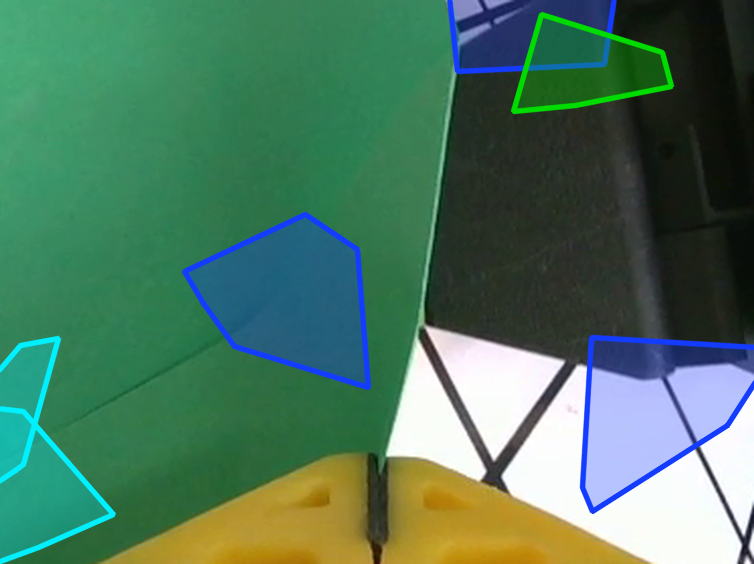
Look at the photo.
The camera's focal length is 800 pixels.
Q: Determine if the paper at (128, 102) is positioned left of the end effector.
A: yes
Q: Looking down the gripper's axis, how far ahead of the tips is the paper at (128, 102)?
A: 5.8 cm
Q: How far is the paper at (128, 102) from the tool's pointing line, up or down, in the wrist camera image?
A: up: 2.9 cm
